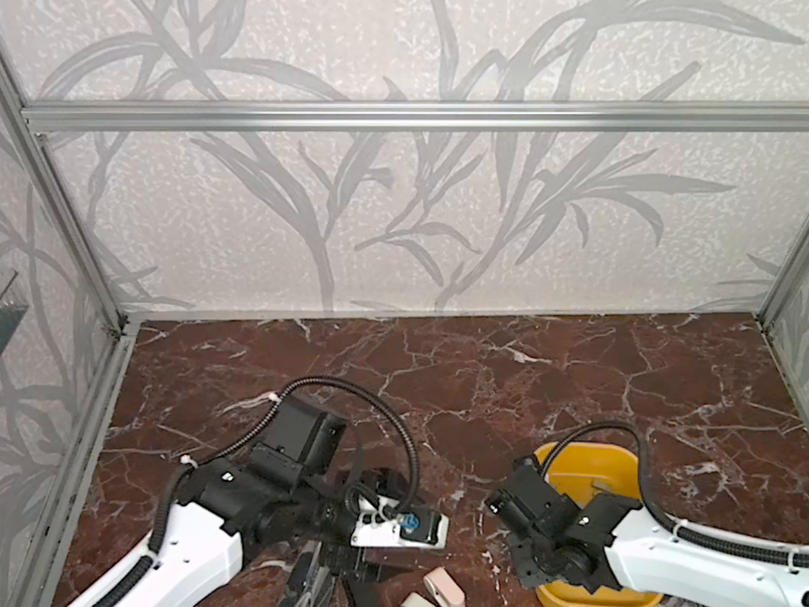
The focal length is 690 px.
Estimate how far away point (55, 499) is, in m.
1.057
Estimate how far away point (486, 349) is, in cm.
119.5
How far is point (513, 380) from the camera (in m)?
1.155
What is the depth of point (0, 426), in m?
0.955
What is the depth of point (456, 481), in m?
1.028
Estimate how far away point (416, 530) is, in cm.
62.9
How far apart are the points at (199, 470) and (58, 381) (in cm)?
65.1
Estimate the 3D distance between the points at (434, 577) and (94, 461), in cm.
55.5
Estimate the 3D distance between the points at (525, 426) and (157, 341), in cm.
65.2
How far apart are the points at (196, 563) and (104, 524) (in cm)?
56.0
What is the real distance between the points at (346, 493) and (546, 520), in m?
0.204
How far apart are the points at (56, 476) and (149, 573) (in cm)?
70.3
